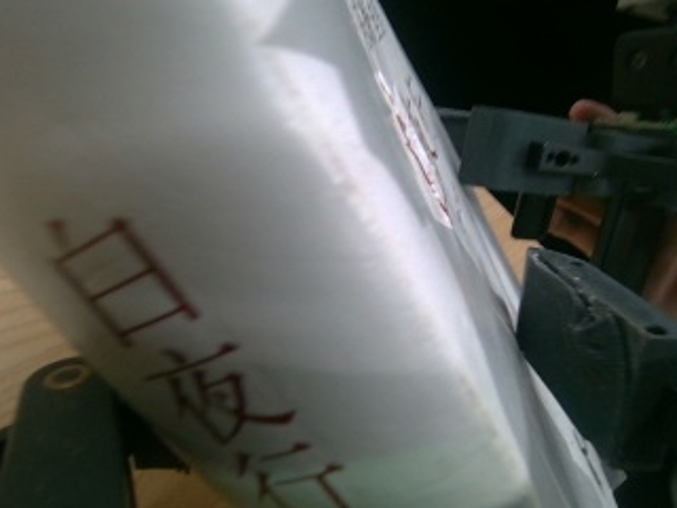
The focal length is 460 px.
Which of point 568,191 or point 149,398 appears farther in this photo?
point 568,191

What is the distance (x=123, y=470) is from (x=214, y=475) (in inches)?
0.76

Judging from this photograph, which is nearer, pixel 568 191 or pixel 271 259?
pixel 271 259

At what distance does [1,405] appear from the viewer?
0.352ft

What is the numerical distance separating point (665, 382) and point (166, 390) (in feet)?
0.23

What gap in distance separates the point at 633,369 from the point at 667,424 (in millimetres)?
11

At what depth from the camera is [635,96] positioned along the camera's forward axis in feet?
0.67

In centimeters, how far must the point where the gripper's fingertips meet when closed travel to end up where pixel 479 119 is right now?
6.7

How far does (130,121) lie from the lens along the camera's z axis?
0.167ft

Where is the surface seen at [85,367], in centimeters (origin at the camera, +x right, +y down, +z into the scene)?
(-3.7, 1.7, 6.6)

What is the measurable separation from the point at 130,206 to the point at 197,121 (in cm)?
1.3

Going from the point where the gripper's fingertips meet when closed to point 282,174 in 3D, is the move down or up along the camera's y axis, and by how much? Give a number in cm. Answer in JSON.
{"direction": "up", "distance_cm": 1.7}

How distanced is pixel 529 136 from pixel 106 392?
0.14 m

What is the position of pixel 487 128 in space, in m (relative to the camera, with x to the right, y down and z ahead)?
(0.046, -0.039, 0.142)

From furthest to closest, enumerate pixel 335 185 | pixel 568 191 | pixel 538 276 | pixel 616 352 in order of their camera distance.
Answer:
pixel 568 191 → pixel 538 276 → pixel 616 352 → pixel 335 185

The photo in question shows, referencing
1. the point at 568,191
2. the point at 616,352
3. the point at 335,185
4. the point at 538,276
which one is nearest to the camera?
the point at 335,185

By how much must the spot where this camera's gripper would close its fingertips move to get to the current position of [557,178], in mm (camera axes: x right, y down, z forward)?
(66, -33, 40)

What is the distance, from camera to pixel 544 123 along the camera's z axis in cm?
14.6

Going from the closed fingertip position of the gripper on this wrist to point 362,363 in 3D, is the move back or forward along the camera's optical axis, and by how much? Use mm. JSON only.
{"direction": "back", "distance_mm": 59}

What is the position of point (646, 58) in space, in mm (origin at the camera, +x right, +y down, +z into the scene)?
(131, -83, 197)

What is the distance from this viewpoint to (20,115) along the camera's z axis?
0.171 ft

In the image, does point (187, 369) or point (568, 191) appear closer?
point (187, 369)

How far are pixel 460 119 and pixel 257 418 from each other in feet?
0.50

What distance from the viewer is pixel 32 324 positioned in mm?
124

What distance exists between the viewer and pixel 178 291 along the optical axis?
0.05 metres

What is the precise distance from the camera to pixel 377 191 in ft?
0.20

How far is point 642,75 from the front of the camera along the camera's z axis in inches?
7.86
